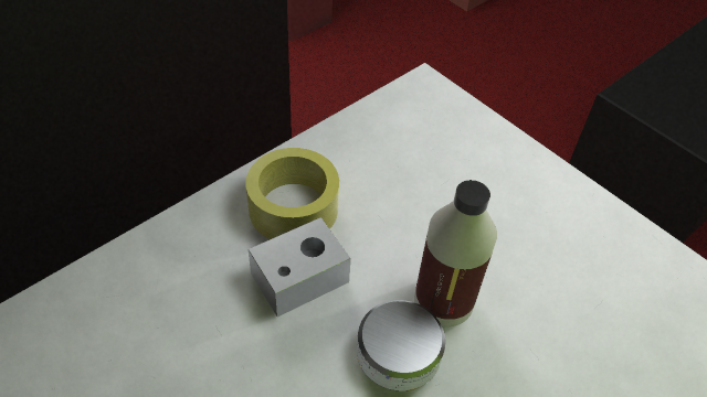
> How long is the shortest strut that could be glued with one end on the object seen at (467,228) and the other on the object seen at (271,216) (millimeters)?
approx. 121 millimetres
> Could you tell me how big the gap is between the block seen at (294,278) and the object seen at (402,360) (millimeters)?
approx. 54 millimetres
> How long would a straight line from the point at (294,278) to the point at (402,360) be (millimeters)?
approx. 134 millimetres
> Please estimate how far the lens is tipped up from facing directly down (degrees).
approx. 40 degrees
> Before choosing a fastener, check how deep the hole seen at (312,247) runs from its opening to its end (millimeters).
approx. 21 millimetres
